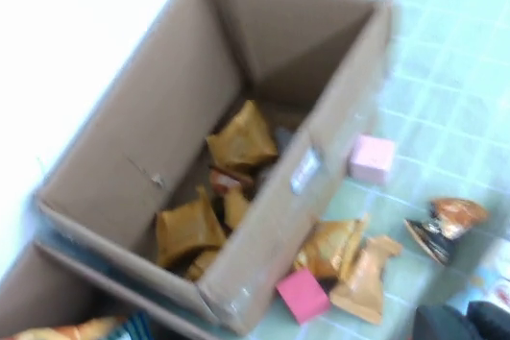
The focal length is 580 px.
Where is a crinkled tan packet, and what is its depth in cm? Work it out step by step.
Position in the image: (358, 295)
Edges: (352, 313), (389, 238)
Size in pixels = sqrt((389 - 352)^2 + (313 - 238)^2) = 84 px
Real size: about 9.3 cm
Depth = focal length * real size / size in pixels = 580 * 9.3 / 84 = 64.2 cm
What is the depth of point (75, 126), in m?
0.490
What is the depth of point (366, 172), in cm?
66.6
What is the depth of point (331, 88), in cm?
49.5
